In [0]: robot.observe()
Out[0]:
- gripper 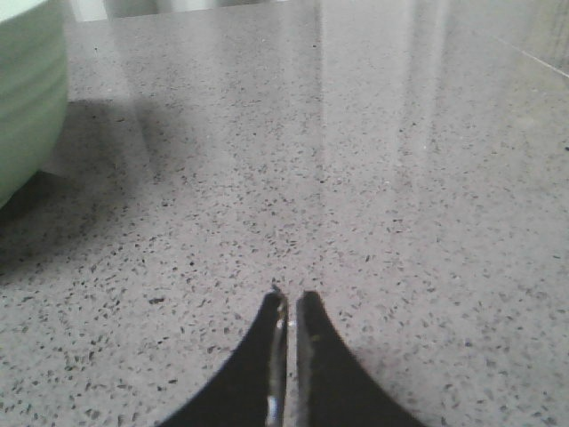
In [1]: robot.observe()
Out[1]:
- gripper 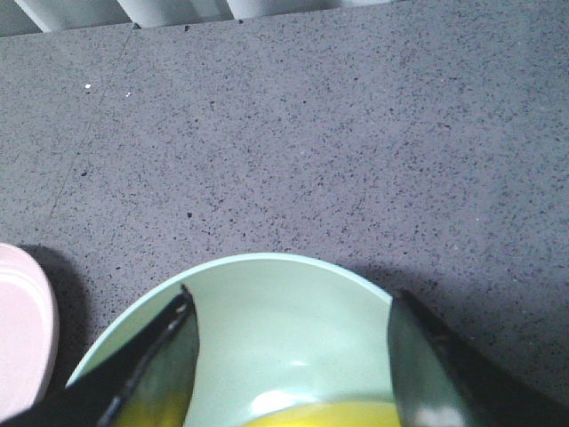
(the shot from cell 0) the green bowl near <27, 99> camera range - 18 cm
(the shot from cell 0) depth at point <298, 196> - 23 cm
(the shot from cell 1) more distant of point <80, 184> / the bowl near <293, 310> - Point <80, 184>
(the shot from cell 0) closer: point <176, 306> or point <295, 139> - Point <176, 306>
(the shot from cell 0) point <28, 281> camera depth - 19 cm
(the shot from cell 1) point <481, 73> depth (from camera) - 35 cm
